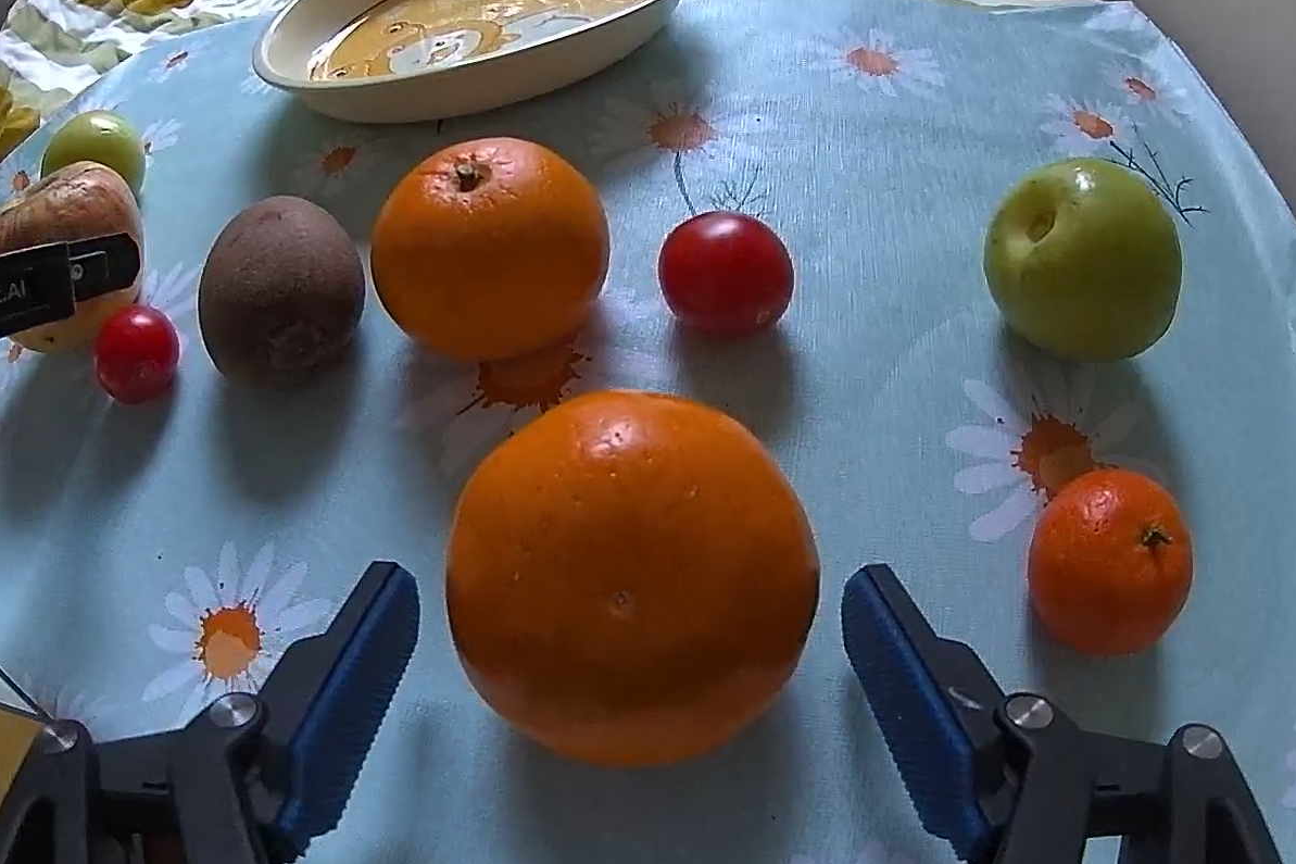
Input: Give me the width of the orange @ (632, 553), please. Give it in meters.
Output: 0.056 meters.
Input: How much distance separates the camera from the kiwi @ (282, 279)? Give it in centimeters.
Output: 14.7 centimeters.
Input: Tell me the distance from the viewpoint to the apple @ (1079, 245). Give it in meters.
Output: 0.120 meters.
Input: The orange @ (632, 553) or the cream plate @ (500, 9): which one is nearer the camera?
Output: The orange.
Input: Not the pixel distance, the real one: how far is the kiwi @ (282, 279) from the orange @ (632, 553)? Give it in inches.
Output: 4.6 inches.
